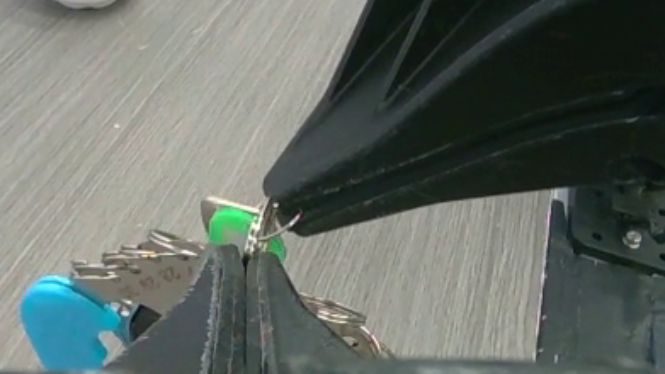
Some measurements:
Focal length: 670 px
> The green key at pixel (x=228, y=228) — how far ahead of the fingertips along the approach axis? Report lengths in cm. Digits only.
2.1
